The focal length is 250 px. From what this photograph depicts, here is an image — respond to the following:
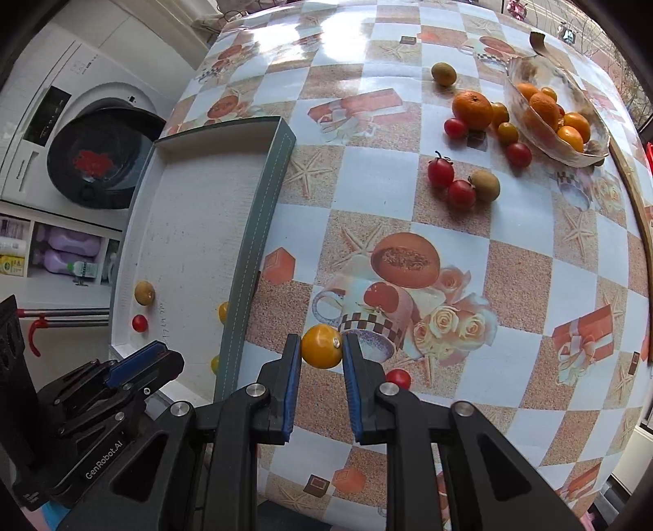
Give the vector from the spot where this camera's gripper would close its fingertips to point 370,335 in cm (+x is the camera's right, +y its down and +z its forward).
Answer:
(3.7, 0.6, 5.5)

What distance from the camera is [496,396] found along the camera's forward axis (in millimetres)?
147

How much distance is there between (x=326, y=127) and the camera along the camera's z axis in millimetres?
210

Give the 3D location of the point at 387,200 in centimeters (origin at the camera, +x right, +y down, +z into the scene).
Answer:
(5.3, -6.2, 18.8)

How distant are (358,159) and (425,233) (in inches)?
3.40

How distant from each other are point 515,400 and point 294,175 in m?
0.277

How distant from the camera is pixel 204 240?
0.771 ft

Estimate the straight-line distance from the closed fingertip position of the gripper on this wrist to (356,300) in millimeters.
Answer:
68

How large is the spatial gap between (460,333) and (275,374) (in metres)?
0.141

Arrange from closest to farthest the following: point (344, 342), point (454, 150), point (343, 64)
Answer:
1. point (344, 342)
2. point (454, 150)
3. point (343, 64)

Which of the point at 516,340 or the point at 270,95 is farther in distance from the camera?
the point at 270,95

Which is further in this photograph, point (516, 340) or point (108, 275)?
point (108, 275)

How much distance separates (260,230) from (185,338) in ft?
0.468

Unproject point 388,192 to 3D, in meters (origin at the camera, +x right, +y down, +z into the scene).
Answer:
(0.055, -0.069, 0.188)

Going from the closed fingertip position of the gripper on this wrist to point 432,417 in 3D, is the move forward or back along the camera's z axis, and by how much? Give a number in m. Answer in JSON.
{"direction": "back", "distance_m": 0.060}

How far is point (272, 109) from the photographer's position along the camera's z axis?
23.3 centimetres

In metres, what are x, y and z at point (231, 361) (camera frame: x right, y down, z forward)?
(-0.077, 0.071, 0.198)

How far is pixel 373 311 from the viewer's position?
18.4 centimetres

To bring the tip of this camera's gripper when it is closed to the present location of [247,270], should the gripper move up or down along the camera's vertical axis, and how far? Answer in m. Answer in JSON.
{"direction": "up", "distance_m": 0.043}

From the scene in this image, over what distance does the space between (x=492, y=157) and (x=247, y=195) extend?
0.231 metres

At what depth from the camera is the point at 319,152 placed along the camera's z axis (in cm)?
21.0

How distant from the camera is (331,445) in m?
0.183

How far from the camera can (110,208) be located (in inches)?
26.22

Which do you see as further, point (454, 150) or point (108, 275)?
point (108, 275)

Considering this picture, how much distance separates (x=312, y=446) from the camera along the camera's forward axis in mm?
187

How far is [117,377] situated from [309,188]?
0.218 metres

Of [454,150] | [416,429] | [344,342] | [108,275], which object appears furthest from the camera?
[108,275]
